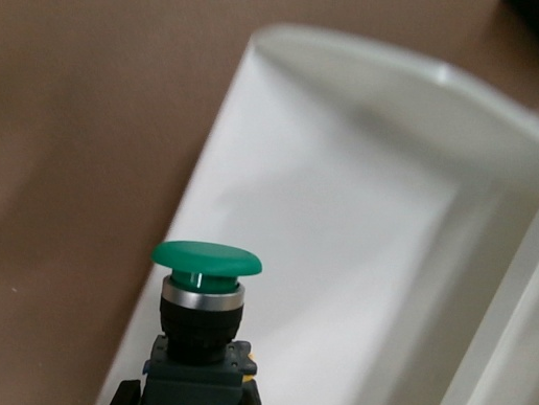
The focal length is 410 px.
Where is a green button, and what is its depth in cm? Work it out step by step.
Pixel: (204, 261)
Endpoints: (160, 264), (259, 272)
Size in pixels = sqrt((259 - 160)^2 + (272 - 264)^2) = 99 px
Actual size ≈ 3.2 cm
Distance = focal length * actual size / size in pixels = 410 * 3.2 / 99 = 13.3 cm
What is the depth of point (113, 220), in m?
0.288
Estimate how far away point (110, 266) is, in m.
0.294
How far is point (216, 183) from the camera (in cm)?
20.4
